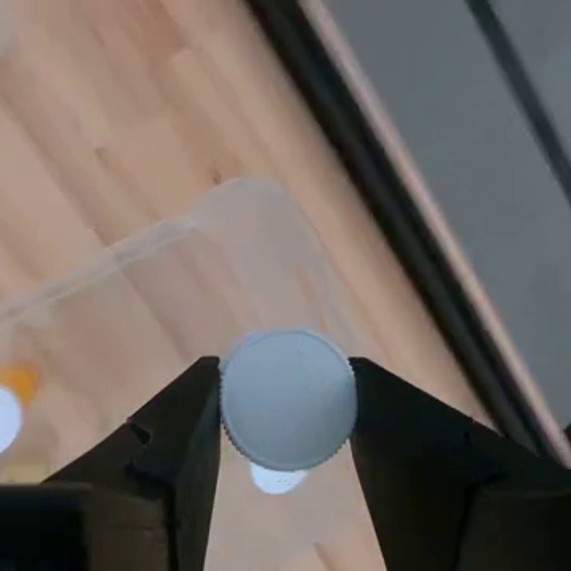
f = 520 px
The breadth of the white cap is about 3cm.
